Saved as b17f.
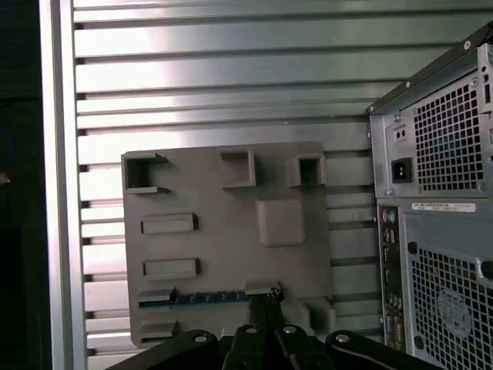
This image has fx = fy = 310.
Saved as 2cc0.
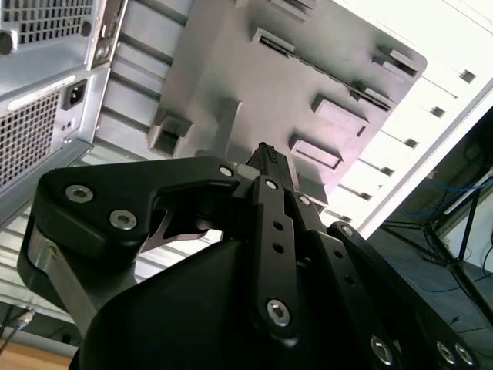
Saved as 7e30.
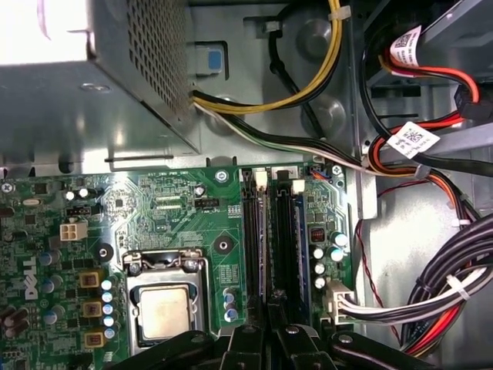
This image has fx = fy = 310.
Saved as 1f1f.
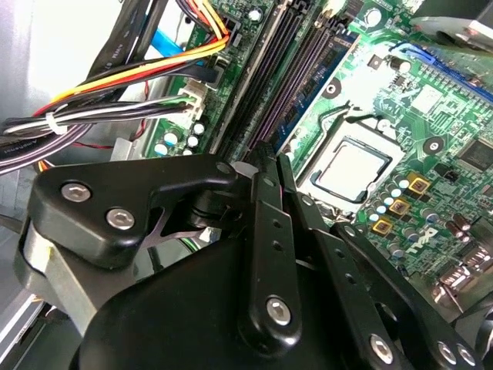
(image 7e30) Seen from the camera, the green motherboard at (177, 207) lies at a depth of 19 centimetres.
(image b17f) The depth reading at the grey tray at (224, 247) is 33 centimetres.
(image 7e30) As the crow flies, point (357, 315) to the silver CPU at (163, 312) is 11 centimetres.
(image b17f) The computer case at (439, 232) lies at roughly 23 centimetres from the camera.
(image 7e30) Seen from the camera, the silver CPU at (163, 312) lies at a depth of 19 centimetres.
